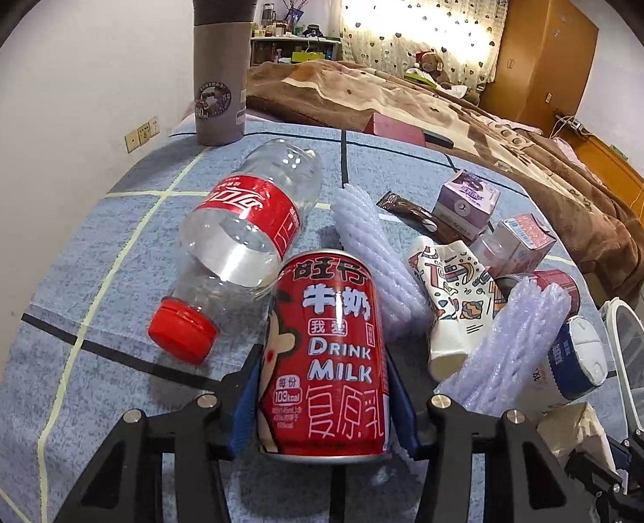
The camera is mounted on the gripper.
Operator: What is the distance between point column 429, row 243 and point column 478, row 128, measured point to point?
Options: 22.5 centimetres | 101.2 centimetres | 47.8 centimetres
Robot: 101.2 centimetres
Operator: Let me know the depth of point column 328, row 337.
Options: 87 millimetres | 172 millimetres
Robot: 87 millimetres
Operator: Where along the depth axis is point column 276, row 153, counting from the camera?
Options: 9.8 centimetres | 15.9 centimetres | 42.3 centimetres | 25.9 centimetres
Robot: 15.9 centimetres
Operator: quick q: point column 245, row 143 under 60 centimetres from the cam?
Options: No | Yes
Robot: Yes
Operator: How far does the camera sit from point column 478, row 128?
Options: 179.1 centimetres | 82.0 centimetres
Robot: 82.0 centimetres
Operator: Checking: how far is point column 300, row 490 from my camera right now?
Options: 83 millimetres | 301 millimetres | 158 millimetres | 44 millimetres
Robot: 83 millimetres
